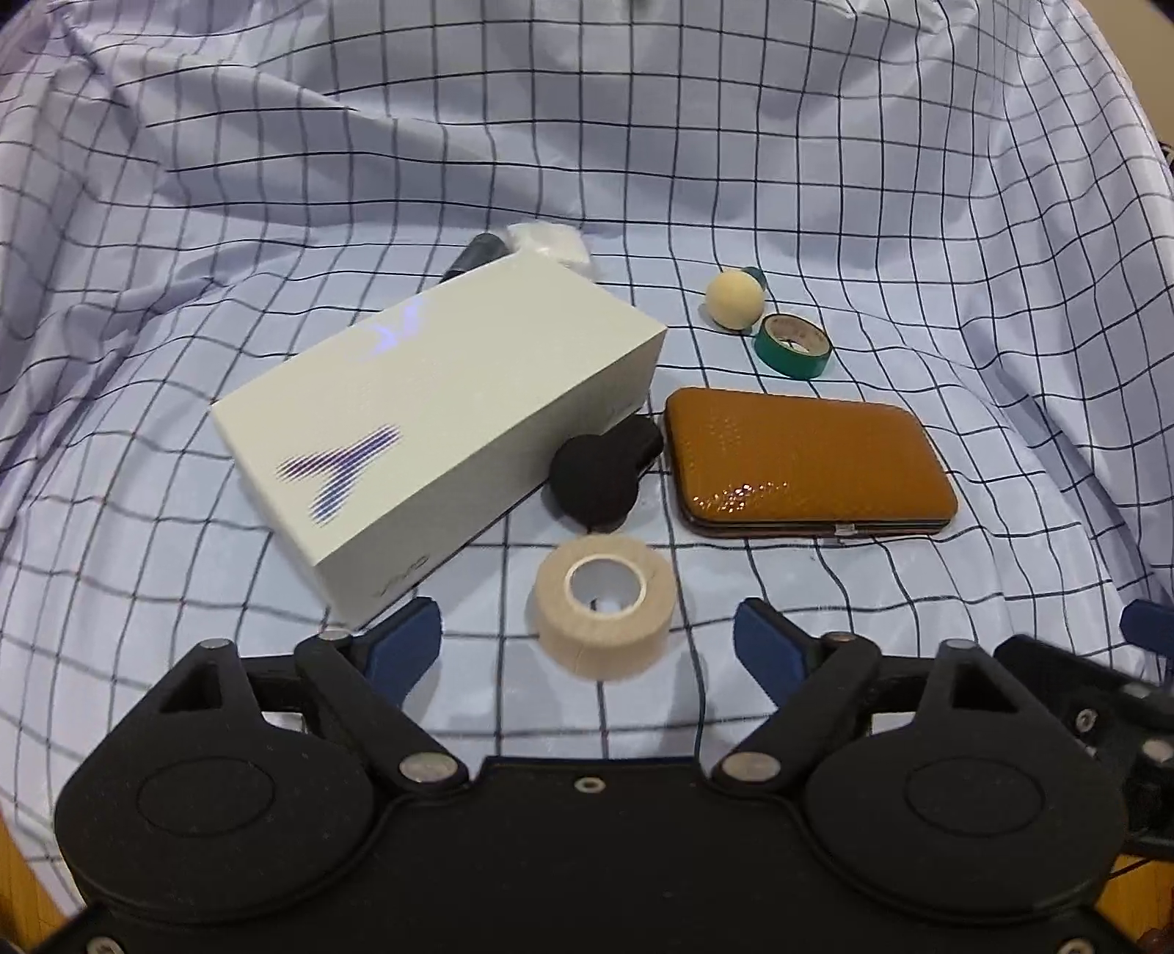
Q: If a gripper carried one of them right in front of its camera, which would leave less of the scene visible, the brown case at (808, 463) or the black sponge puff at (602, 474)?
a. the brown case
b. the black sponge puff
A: a.
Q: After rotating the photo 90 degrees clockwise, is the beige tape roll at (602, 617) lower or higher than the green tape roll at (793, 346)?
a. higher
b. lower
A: a.
